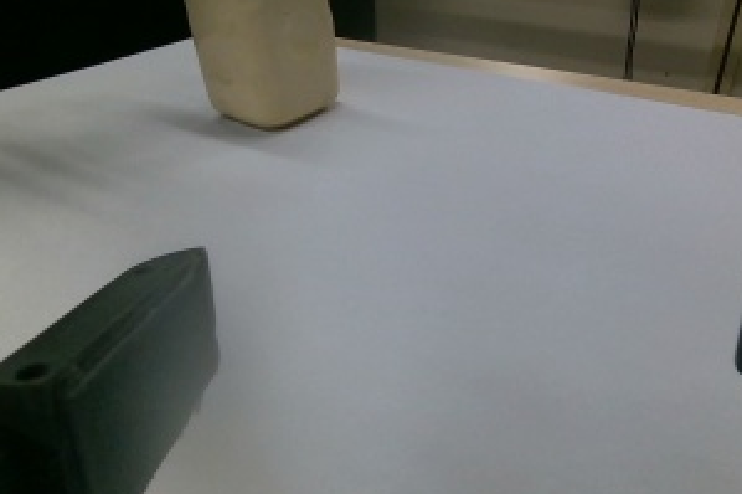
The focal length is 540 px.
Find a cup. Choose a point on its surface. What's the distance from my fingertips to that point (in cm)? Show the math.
Where the fingertips would meet: pixel (468, 261), depth ≈ 11.2 cm
Cup: pixel (256, 1), depth ≈ 34.3 cm
Forward = object depth - fingertip depth = 34.3 - 11.2 = 23.1 cm
Right of the fingertips ≈ -11.7 cm
Down from the fingertips ≈ -15.3 cm
Distance = √(forward² + right² + down²) = √(23.1² + (-11.7)² + (-15.3)²) = 30.1 cm
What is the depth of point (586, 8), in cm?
140.8
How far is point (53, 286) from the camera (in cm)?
25.0
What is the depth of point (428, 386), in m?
0.19
